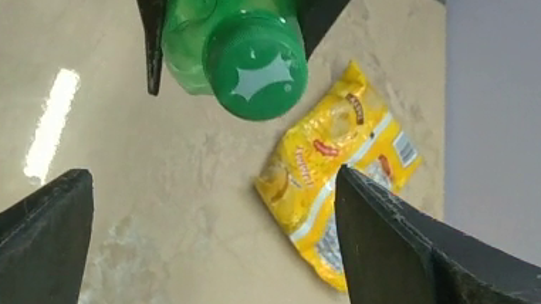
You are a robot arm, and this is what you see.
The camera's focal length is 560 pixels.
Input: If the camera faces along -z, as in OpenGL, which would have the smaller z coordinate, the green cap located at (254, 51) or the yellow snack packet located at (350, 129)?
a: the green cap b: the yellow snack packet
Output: b: the yellow snack packet
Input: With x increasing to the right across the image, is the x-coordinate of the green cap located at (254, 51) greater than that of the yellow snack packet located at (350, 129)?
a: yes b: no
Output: b: no
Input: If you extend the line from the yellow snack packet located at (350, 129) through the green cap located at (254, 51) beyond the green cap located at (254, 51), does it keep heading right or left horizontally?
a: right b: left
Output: b: left
